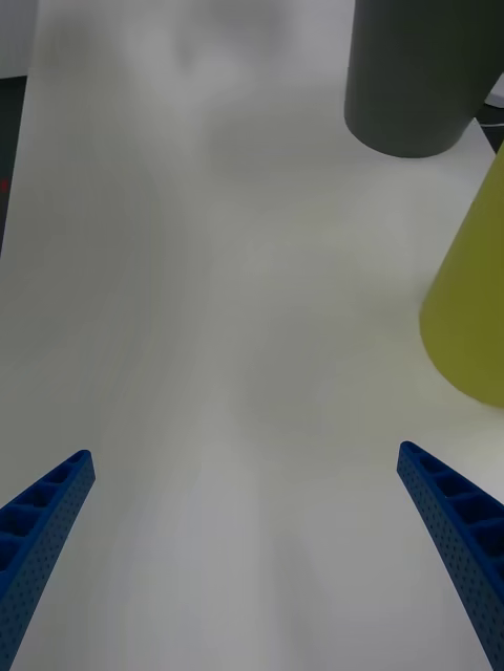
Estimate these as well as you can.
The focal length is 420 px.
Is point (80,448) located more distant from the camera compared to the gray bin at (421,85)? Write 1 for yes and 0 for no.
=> 0
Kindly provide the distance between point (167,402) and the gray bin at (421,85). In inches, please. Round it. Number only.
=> 16
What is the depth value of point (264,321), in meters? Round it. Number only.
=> 0.42
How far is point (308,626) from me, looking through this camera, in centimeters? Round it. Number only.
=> 30
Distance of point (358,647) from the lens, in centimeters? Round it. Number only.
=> 30
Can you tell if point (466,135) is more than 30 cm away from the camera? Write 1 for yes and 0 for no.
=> 1
